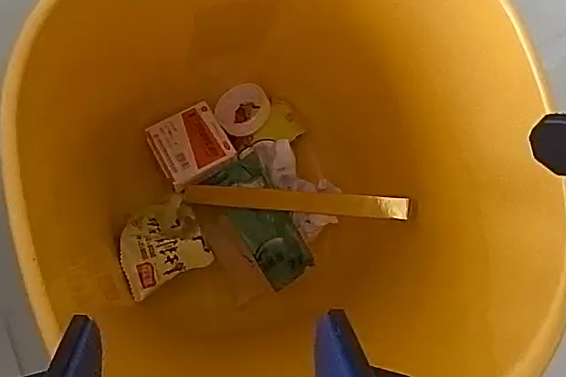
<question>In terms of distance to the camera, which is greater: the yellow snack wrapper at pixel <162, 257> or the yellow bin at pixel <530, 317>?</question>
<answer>The yellow snack wrapper</answer>
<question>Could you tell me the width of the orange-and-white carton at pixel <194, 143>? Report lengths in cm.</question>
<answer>5.1 cm</answer>
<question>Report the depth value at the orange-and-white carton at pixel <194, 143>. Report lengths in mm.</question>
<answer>385 mm</answer>
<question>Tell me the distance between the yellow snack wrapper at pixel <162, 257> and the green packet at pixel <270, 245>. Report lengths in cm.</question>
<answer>7.4 cm</answer>
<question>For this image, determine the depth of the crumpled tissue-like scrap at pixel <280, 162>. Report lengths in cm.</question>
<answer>38.3 cm</answer>
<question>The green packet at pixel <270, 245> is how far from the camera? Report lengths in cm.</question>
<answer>37.7 cm</answer>
